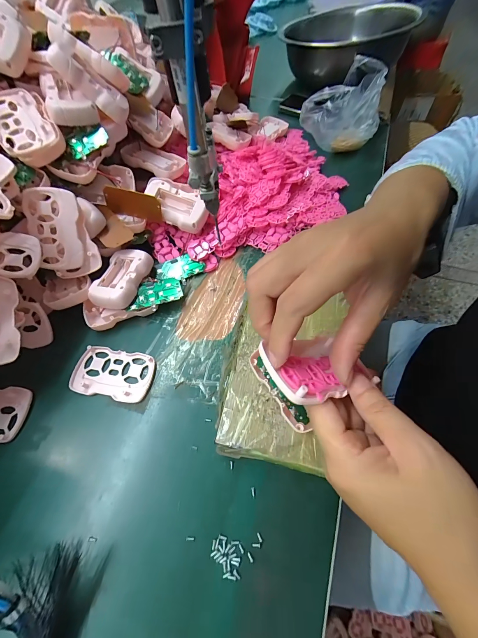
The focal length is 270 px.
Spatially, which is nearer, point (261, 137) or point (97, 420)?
point (97, 420)

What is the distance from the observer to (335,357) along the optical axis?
17.8 centimetres

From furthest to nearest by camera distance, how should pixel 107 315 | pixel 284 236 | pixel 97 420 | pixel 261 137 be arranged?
pixel 261 137 → pixel 284 236 → pixel 107 315 → pixel 97 420

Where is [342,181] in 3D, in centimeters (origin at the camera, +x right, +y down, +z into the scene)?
(17.8, -23.6, 46.3)

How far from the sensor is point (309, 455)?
9.27 inches

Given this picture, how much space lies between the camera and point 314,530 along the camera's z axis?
0.222m

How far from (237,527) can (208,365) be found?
15.1 centimetres

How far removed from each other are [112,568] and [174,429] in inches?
4.39

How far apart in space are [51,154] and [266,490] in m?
0.415

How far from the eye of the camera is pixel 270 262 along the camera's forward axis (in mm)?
169

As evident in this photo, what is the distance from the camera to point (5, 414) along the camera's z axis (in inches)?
11.06

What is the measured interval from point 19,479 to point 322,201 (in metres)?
0.510

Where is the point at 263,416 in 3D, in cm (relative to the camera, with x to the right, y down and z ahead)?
(2.3, 9.2, 25.4)

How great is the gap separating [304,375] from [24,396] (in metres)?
0.300

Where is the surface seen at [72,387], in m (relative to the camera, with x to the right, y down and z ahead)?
(-0.182, 0.075, 0.295)

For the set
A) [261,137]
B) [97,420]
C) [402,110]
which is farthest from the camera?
[402,110]

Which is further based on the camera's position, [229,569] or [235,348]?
[235,348]

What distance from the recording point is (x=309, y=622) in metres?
0.198

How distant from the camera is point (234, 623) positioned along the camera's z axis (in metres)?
0.202

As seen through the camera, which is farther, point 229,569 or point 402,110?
point 402,110

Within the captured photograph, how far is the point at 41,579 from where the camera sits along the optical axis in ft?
0.664

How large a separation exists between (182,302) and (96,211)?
0.152 m

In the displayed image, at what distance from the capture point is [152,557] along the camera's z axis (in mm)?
222
